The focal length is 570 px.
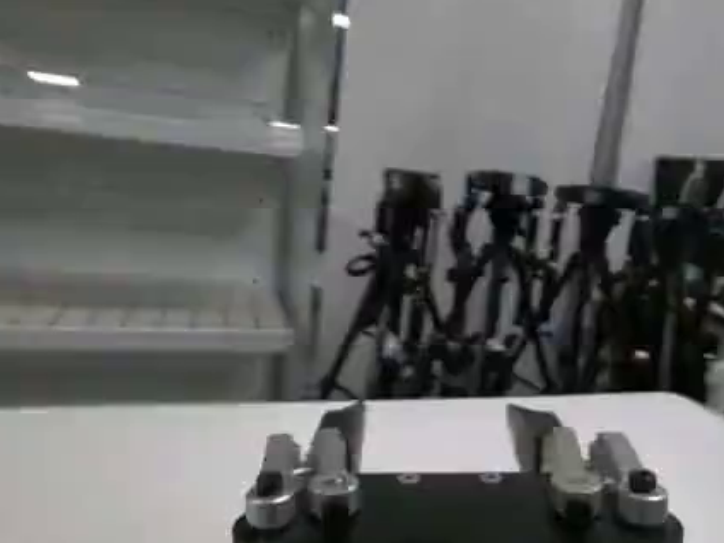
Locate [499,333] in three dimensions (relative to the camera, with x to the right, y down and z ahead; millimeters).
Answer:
(369, 167, 1479)

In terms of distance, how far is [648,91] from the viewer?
183.4 cm

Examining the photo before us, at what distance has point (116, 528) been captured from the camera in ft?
1.309

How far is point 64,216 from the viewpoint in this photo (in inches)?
49.74

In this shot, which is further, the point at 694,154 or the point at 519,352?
the point at 694,154

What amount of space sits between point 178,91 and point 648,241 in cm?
113.9

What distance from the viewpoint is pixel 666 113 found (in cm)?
187.3

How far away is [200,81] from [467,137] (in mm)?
786

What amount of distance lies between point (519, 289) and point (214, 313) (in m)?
0.753

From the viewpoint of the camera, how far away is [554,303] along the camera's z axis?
4.952ft

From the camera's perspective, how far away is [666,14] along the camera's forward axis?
5.871 ft

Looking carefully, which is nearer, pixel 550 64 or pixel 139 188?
pixel 139 188

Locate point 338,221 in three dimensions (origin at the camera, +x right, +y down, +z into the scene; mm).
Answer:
(-61, -141, 1604)

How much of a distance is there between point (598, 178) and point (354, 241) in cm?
87.5

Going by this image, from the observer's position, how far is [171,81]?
1.292 metres

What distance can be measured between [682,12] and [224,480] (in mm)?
2060

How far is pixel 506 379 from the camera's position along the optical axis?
4.651ft

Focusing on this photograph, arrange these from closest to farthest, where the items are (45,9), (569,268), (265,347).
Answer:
(265,347)
(45,9)
(569,268)

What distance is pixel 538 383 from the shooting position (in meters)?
1.708

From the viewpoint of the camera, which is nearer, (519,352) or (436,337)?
(436,337)

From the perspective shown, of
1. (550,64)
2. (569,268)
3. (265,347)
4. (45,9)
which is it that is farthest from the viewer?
(550,64)

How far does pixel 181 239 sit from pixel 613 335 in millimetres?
1073

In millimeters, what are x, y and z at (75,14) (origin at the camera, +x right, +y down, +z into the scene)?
(-590, -533, 1222)
